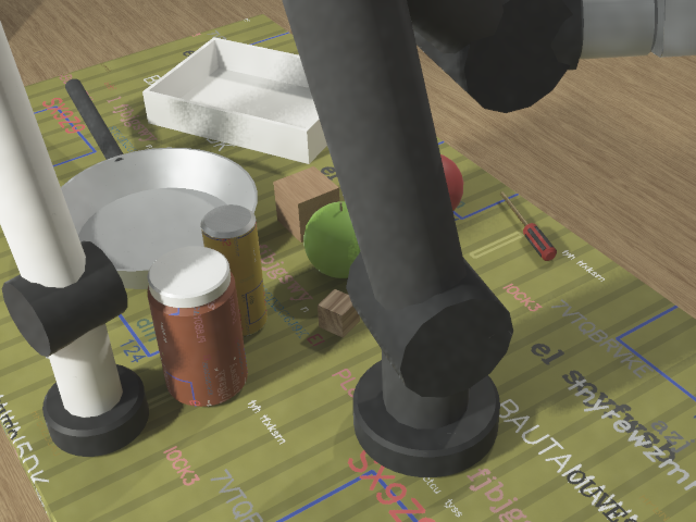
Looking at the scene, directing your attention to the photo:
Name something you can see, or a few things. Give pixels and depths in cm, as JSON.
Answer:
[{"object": "tray", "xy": [240, 90], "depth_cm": 143.3}, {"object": "pan", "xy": [147, 197], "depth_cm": 123.2}, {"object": "cube", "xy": [302, 198], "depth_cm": 113.0}, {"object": "screwdriver", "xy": [534, 235], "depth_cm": 112.2}]

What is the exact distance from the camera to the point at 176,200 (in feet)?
4.018

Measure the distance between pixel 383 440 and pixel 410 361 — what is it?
0.115 meters

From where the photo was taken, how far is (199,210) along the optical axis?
1.207 m

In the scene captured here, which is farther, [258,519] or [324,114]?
[258,519]

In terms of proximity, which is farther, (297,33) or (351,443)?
(351,443)

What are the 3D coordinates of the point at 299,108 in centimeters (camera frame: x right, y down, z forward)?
(-6.6, -20.9, 138.8)

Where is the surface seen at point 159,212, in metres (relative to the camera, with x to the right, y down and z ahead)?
(-0.225, -0.058, 1.207)

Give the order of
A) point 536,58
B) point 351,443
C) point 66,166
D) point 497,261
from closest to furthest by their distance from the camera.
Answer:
1. point 536,58
2. point 351,443
3. point 497,261
4. point 66,166

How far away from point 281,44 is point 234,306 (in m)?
0.735

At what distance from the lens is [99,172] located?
1219 mm

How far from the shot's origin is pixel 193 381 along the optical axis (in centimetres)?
93.4

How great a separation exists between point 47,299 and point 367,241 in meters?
0.266

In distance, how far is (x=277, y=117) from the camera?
137.0 centimetres

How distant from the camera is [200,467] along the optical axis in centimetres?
90.5

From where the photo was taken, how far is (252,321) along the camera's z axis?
1024mm

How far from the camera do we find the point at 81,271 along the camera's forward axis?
83.3 centimetres

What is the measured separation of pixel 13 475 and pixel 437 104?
1.548m
